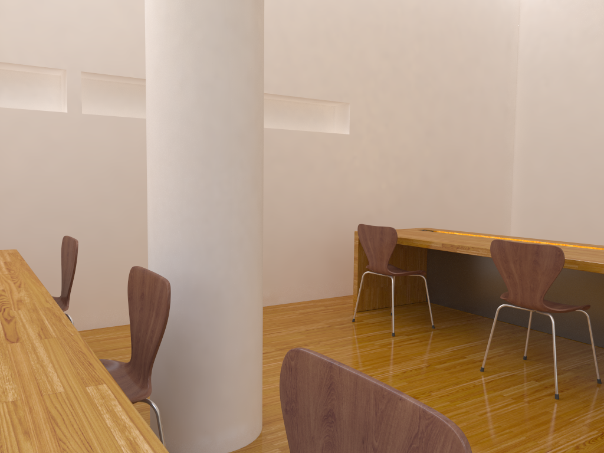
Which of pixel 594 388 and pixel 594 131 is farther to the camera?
pixel 594 131

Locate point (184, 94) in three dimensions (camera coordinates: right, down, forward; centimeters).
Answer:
(-39, -44, 173)

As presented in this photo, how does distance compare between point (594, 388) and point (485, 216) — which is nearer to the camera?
point (594, 388)

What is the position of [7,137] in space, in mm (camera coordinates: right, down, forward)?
(-1726, -525, 3071)

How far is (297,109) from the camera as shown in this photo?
4.38 m

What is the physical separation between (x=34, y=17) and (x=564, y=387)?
3.53 metres

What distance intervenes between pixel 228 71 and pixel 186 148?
0.29 metres

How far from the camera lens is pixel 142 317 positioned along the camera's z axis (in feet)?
5.14

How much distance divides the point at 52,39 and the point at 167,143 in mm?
1941

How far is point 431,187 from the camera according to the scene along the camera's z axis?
16.4ft

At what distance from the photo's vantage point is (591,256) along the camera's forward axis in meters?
2.61

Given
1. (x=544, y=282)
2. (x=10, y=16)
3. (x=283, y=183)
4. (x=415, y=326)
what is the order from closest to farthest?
(x=544, y=282) → (x=10, y=16) → (x=415, y=326) → (x=283, y=183)

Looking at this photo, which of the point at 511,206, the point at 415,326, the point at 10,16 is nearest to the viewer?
the point at 10,16

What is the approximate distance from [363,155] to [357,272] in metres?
1.14

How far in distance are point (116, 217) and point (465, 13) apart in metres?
3.82

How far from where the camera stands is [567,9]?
16.7 ft

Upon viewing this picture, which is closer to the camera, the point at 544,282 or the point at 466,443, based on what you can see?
the point at 466,443

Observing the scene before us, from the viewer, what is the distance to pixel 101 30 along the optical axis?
330cm

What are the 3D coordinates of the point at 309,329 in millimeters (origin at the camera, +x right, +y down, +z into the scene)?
(49, 681, 3458)

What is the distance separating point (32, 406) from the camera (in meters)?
0.82

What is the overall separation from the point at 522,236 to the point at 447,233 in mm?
2039

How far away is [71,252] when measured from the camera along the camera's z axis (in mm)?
2457

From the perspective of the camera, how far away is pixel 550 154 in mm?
5272
